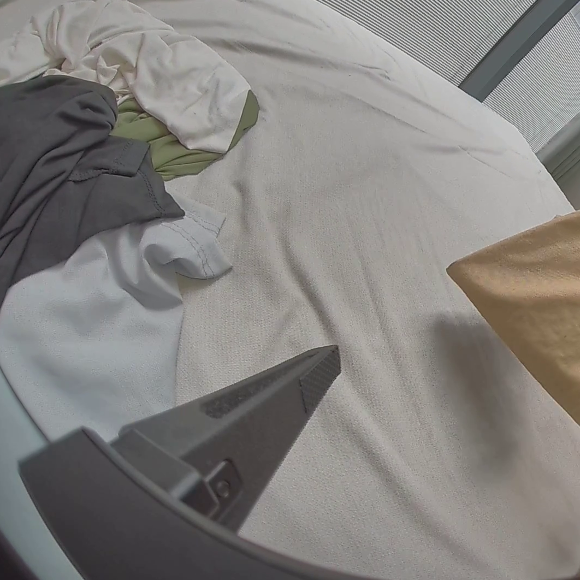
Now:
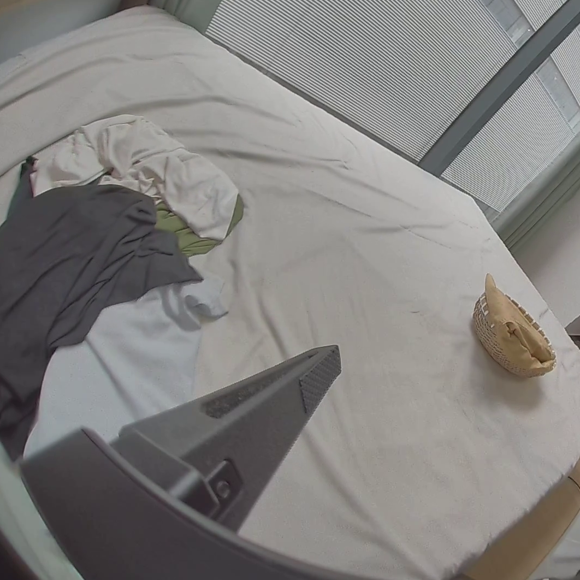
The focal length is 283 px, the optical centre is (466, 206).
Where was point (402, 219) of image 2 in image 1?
[458, 140]
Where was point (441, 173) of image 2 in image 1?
[482, 102]
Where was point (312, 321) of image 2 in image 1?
[368, 271]
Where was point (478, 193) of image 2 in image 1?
[521, 123]
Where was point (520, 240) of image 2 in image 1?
[562, 177]
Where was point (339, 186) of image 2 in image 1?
[384, 96]
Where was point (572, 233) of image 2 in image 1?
out of view
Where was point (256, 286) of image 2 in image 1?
[279, 221]
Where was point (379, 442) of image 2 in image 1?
[481, 447]
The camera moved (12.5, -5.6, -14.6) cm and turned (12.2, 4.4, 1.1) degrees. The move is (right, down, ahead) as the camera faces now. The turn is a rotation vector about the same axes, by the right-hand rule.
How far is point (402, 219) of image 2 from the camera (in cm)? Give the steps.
Same point in image 1: (458, 140)
Lens distortion: small
Corrected for the turn = (458, 140) rotated by (-12.2, -4.4, -1.1) degrees = (436, 202)
Parallax in x = 436 - 402 = 34 px
Pixels from centre = 436 - 466 = -30 px
Depth = (focal length * move right - pixels from centre * move ahead) / parallax = (283 * 12.5 - (-30) * (-14.6)) / 34 = (3537.5 - 438) / 34 = 3099.5 / 34 = 91.2 cm
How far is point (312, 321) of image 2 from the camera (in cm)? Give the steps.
Same point in image 1: (368, 271)
Lens distortion: too large to triangulate
Depth by eye ~ 39.9 cm
